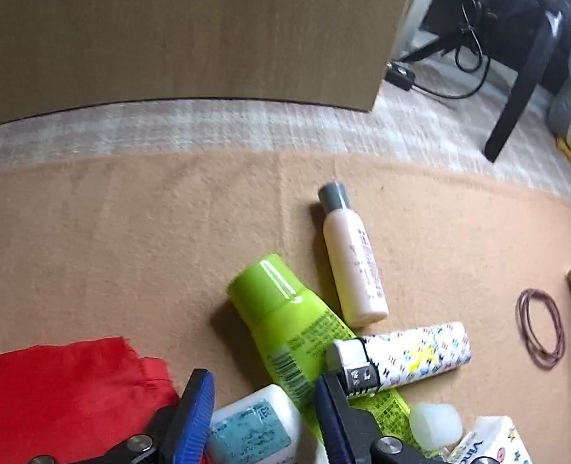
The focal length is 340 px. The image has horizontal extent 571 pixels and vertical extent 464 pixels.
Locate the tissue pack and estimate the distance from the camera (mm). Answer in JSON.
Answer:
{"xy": [508, 449], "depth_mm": 103}

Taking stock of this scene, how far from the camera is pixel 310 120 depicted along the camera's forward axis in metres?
0.221

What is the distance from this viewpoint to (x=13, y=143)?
175 millimetres

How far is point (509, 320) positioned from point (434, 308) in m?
0.061

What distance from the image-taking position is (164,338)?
132mm

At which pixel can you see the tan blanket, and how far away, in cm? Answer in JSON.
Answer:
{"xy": [44, 256], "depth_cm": 14.0}

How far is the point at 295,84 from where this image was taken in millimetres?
217

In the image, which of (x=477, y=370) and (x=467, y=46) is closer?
(x=477, y=370)

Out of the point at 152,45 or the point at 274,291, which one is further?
the point at 152,45

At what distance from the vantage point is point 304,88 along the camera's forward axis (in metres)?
0.220

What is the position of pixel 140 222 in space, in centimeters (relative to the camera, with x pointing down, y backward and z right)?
(-0.7, -15.9, -7.2)

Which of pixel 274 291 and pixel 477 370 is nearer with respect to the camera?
pixel 274 291

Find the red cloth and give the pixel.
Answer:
(54, 411)

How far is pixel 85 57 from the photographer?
0.172 meters

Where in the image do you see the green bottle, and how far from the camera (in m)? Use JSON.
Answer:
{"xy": [295, 328], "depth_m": 0.123}

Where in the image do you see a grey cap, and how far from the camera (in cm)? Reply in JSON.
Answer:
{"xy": [335, 196], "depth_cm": 16.8}

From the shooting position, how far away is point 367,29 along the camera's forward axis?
188 millimetres

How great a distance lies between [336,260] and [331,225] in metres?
0.018

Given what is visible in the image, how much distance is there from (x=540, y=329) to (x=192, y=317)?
0.216 m

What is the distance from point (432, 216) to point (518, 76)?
170mm

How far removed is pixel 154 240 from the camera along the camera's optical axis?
0.508 feet

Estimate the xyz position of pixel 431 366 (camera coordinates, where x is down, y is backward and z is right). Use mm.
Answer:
(57, -131, 66)

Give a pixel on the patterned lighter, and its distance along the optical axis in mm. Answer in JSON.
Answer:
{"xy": [405, 357], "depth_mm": 128}
